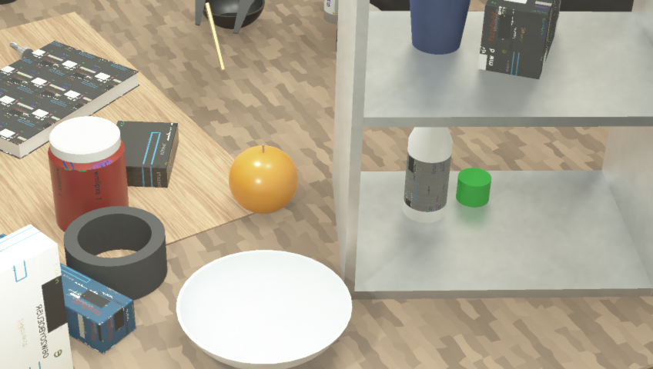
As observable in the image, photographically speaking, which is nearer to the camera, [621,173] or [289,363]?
[289,363]

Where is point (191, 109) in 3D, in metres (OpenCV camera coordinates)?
(-0.175, -0.097, 1.540)

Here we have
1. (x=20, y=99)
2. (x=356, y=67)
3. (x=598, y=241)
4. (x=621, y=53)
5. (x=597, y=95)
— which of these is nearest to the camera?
(x=356, y=67)

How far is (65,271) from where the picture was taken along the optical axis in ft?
3.918

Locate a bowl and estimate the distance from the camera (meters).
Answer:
[264, 309], 1.210 meters

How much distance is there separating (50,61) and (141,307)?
19.86 inches

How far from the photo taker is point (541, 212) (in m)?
1.352

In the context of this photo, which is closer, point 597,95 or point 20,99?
point 597,95

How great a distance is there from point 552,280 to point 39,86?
0.706 metres

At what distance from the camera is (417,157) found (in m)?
1.286

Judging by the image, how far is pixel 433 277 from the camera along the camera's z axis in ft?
4.101

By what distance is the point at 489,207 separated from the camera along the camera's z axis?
1.357 metres

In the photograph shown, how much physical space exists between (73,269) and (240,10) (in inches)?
15.49

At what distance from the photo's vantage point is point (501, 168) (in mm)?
1444

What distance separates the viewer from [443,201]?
1.322 metres

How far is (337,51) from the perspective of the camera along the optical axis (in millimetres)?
1304

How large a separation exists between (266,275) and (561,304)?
0.307m

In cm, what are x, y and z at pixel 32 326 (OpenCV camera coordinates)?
(-25.9, 12.5, 105.0)
